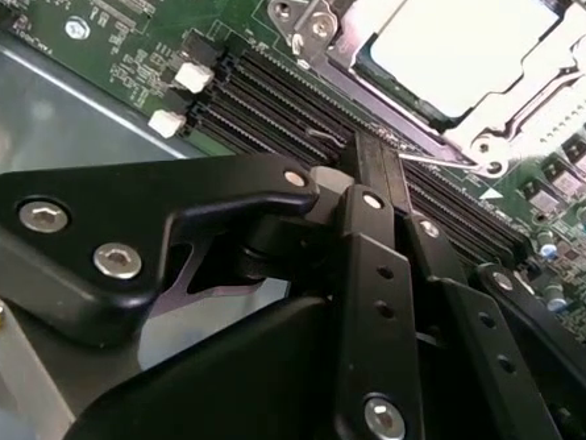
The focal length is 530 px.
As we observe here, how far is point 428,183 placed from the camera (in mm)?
195

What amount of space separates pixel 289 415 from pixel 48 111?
0.145m

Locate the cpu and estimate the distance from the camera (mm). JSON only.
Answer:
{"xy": [462, 25], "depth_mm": 151}

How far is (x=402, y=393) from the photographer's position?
0.068m

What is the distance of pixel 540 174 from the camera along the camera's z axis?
0.616 feet

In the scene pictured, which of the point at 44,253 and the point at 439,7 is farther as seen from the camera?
the point at 439,7

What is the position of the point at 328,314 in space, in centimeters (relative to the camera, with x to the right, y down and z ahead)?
(0.6, 1.5, 8.5)

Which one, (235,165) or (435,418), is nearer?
(435,418)

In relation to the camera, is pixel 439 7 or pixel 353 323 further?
pixel 439 7

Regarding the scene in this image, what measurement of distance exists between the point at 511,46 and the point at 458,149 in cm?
3.9

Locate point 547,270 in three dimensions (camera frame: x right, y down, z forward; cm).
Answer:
(10.8, 2.2, 21.6)

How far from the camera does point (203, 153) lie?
19.8 cm

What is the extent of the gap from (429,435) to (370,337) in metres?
0.015

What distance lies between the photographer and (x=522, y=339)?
0.103m

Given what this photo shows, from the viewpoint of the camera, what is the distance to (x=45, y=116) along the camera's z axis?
17.1 centimetres

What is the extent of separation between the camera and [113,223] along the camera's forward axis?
80 mm

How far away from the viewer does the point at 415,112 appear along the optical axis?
0.175 meters
